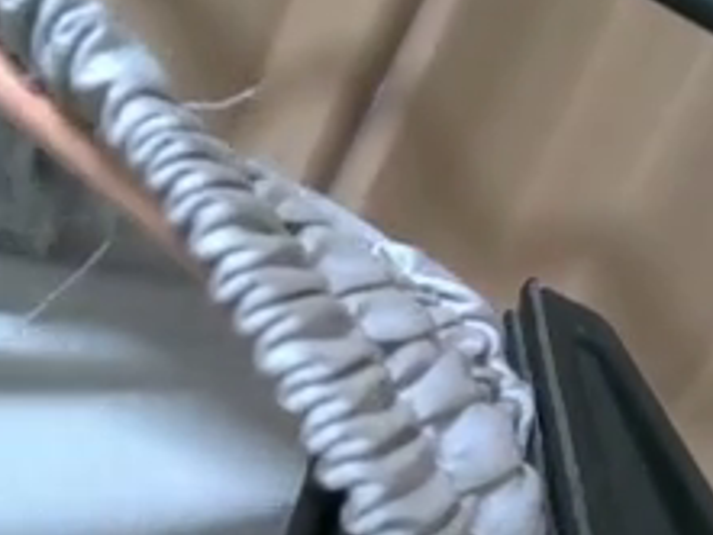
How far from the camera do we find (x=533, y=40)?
641 mm

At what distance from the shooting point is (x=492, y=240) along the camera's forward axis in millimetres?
695

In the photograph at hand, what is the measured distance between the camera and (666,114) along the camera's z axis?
24.55 inches

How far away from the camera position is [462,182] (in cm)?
69.1

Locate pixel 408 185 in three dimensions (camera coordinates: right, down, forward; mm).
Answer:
(36, -53, 710)

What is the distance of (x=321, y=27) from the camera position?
2.269ft

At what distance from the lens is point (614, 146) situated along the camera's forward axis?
0.639 metres

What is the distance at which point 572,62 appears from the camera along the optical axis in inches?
25.01

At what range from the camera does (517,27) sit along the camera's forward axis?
644mm

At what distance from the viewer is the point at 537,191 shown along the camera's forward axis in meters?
0.671
